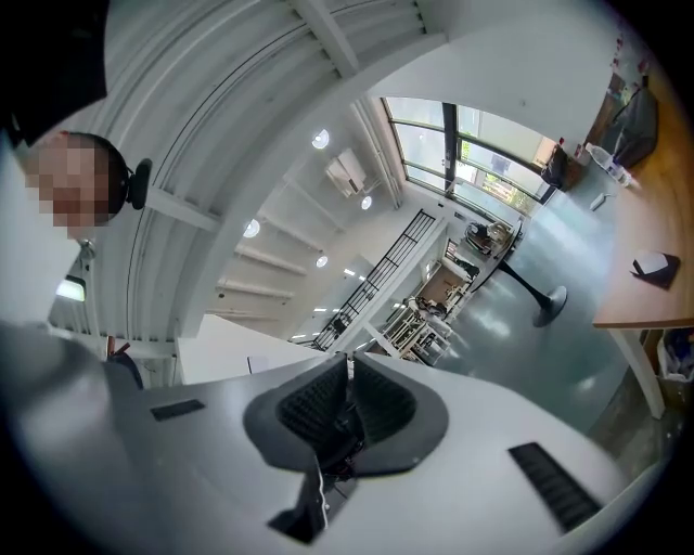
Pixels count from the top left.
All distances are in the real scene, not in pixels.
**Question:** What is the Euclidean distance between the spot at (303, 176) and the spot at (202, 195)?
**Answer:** 12.7ft.

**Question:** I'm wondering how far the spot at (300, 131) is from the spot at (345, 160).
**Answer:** 13.7ft.

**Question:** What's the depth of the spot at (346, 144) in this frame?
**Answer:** 14.0ft.

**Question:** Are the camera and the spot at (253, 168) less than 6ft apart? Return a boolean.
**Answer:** True

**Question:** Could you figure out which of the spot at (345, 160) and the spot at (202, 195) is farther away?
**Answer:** The spot at (345, 160).

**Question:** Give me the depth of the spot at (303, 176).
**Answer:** 14.2ft.

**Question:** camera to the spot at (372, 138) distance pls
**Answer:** 13.0ft.

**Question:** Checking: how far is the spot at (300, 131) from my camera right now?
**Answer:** 3.6ft.

